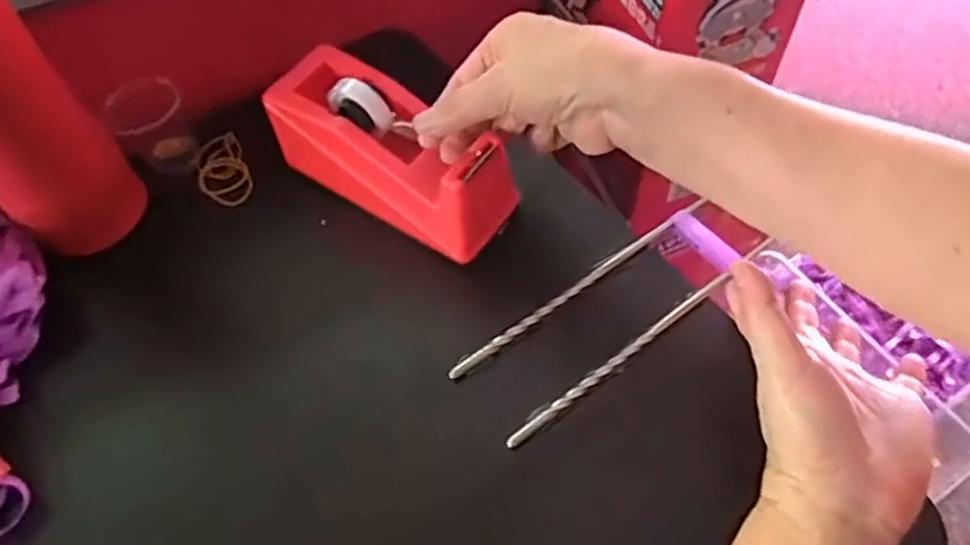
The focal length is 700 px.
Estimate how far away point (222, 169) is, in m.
0.474
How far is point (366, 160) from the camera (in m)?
0.394
